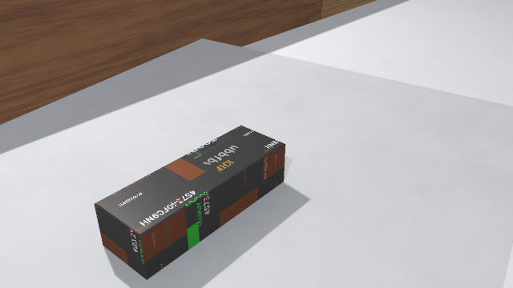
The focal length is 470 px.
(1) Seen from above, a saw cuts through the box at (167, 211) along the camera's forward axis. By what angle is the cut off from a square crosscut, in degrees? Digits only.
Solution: 50
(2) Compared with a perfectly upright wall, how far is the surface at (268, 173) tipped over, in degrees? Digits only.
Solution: 0
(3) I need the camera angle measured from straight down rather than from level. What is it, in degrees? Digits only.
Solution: 59
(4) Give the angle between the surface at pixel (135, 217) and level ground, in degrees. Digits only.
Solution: 0
